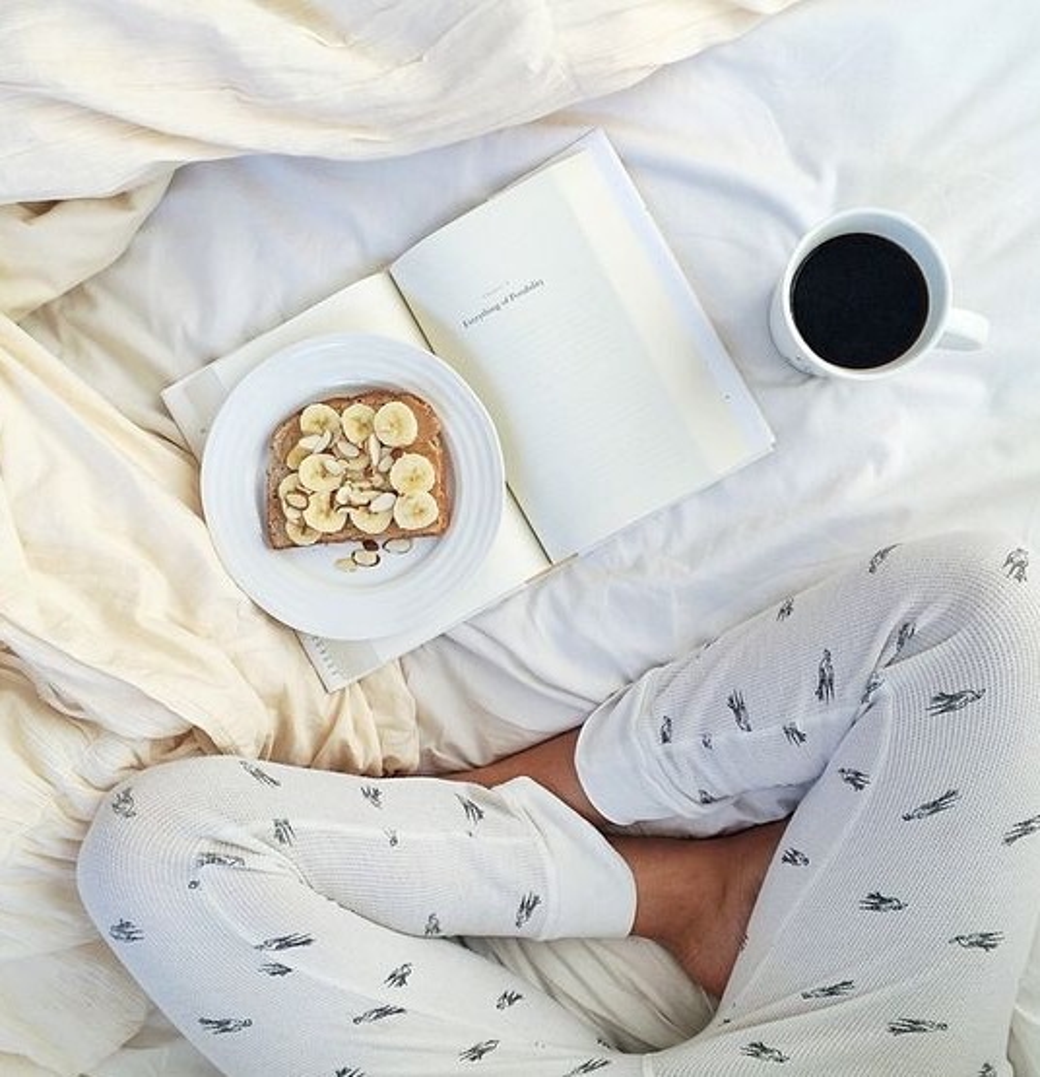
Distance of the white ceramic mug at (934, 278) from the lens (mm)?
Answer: Looks like 1146 millimeters.
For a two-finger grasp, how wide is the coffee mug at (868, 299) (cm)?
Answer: That'd be about 9.7 centimeters.
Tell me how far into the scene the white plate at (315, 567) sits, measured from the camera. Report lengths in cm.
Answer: Its depth is about 122.0 centimeters.
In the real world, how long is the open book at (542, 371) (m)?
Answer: Roughly 0.312 meters.
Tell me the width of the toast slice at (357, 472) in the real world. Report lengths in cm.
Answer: That'd be about 10.5 centimeters.
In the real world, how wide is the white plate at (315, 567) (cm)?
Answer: I'd put it at 17.8 centimeters.
